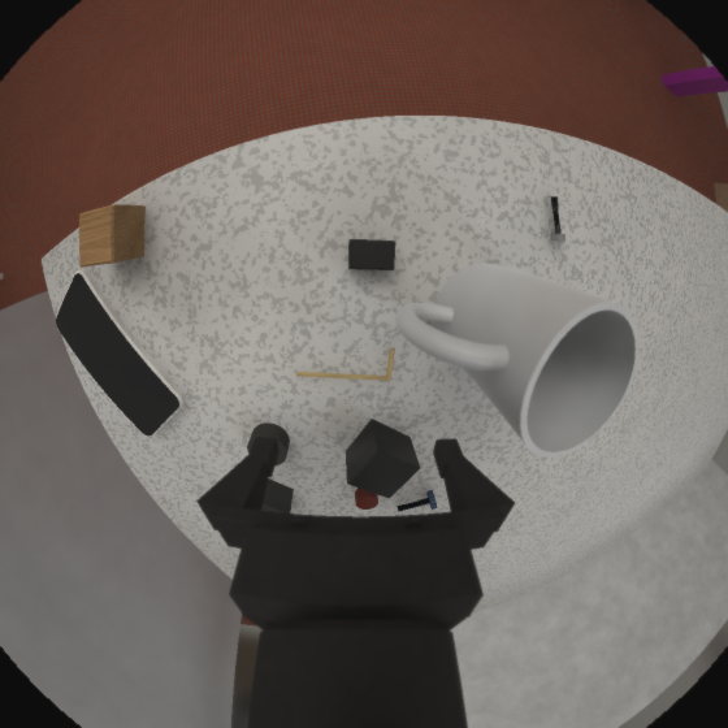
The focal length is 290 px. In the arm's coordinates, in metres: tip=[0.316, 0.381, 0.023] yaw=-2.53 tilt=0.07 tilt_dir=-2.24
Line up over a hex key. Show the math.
Hex key: at (355, 376)
Spot straight below the gripper: (349, 372)
Gap right in the picture ≈ 0.004 m
Gap up in the picture ≈ -0.003 m
Picture right, in the arm's axes = (cos(yaw), sin(yaw)) = (cos(-2.53), sin(-2.53)) = (-0.819, -0.574)
Picture up, in the arm's axes = (-sin(yaw), cos(yaw)) = (0.574, -0.819)
Move = gap right * picture right + gap up * picture up = 0.004 * (-0.819, -0.574) + (-0.003) * (0.574, -0.819) = (-0.005, 0.000) m
New position = tip + move = (0.316, 0.381) + (-0.005, 0.000) = (0.311, 0.381) m
Distance to move = sqrt((-0.005)^2 + 0.000^2) = 0.005 m
Lined up before the move (within 0.02 m)? 0.005 < 0.02, so yes
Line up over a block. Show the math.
Block: at (371, 254)
Spot straight below the gripper: (349, 372)
Gap right in the picture ≈ 0.011 m
Gap up in the picture ≈ 0.078 m
Picture right, in the arm's axes = (cos(yaw), sin(yaw)) = (cos(-2.53), sin(-2.53)) = (-0.819, -0.574)
Picture up, in the arm's axes = (-sin(yaw), cos(yaw)) = (0.574, -0.819)
Move = gap right * picture right + gap up * picture up = 0.011 * (-0.819, -0.574) + 0.078 * (0.574, -0.819) = (0.036, -0.070) m
New position = tip + move = (0.316, 0.381) + (0.036, -0.070) = (0.352, 0.311) m
Distance to move = sqrt(0.036^2 + (-0.070)^2) = 0.079 m
Lined up before the move (within 0.02 m)? 0.079 >= 0.02, so no
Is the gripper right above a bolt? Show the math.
Bolt: at (430, 499)
Spot straight below the gripper: (349, 372)
Gap right in the picture ≈ 0.074 m
Gap up in the picture ≈ -0.128 m
Picture right, in the arm's axes = (cos(yaw), sin(yaw)) = (cos(-2.53), sin(-2.53)) = (-0.819, -0.574)
Picture up, in the arm's axes = (-sin(yaw), cos(yaw)) = (0.574, -0.819)
Move = gap right * picture right + gap up * picture up = 0.074 * (-0.819, -0.574) + (-0.128) * (0.574, -0.819) = (-0.134, 0.062) m
New position = tip + move = (0.316, 0.381) + (-0.134, 0.062) = (0.182, 0.443) m
Distance to move = sqrt((-0.134)^2 + 0.062^2) = 0.148 m
Lined up (within 0.02 m)? 0.148 >= 0.02, so no
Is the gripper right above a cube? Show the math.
Cube: at (380, 459)
Spot straight below the gripper: (349, 372)
Gap right in the picture ≈ 0.019 m
Gap up in the picture ≈ -0.046 m
Picture right, in the arm's axes = (cos(yaw), sin(yaw)) = (cos(-2.53), sin(-2.53)) = (-0.819, -0.574)
Picture up, in the arm's axes = (-sin(yaw), cos(yaw)) = (0.574, -0.819)
Move = gap right * picture right + gap up * picture up = 0.019 * (-0.819, -0.574) + (-0.046) * (0.574, -0.819) = (-0.042, 0.027) m
New position = tip + move = (0.316, 0.381) + (-0.042, 0.027) = (0.274, 0.408) m
Distance to move = sqrt((-0.042)^2 + 0.027^2) = 0.050 m
Lined up (within 0.02 m)? 0.050 >= 0.02, so no
